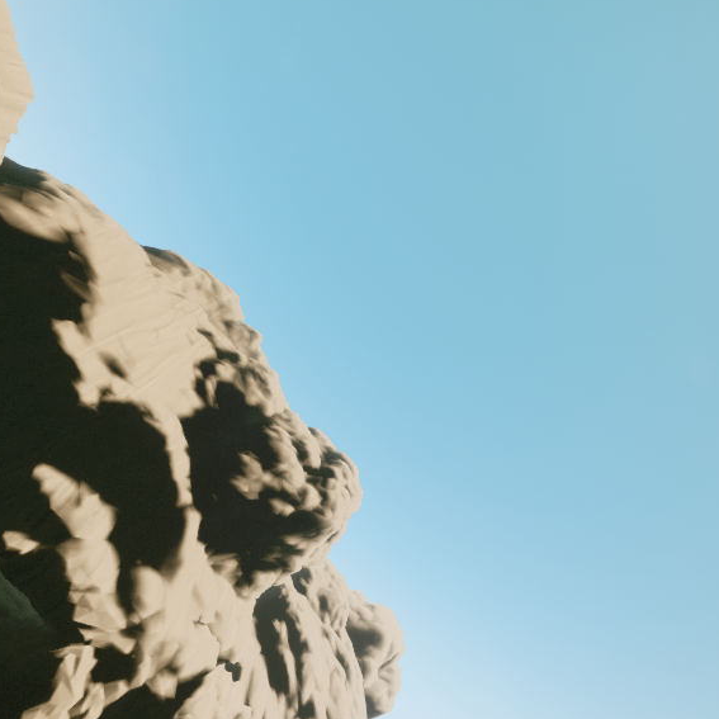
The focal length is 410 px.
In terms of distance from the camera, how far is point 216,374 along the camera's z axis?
36.5 meters

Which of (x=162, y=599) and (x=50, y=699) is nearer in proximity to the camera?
(x=50, y=699)

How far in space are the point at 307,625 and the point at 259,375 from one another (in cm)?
3273

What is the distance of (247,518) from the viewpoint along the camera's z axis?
3042 centimetres

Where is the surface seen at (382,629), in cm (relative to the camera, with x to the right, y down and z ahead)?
(376, 4875, 7237)

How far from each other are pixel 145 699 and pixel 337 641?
40.4 meters

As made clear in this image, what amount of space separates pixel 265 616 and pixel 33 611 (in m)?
30.1

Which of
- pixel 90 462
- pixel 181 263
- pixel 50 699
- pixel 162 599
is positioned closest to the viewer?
pixel 50 699

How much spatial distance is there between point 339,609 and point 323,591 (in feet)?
11.1

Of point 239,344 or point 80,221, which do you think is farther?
point 239,344

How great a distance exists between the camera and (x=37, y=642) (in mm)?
18655

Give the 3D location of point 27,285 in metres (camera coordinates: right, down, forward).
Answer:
(-19.95, -4.37, 23.80)

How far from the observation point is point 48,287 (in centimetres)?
2410

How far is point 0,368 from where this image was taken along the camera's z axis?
22.3 m

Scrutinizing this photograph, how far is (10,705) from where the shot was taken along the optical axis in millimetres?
16537

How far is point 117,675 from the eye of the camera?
19.5 m

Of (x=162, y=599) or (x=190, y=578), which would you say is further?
(x=190, y=578)

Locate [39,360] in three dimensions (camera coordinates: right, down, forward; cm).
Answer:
(-1894, 10, 2344)

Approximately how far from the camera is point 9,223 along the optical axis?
22846 mm

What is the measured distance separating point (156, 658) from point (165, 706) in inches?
104

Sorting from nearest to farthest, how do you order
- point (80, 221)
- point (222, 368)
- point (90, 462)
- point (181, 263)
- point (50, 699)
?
1. point (50, 699)
2. point (90, 462)
3. point (80, 221)
4. point (222, 368)
5. point (181, 263)

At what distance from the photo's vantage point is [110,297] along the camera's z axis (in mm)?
25987

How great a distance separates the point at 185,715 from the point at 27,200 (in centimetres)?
2996
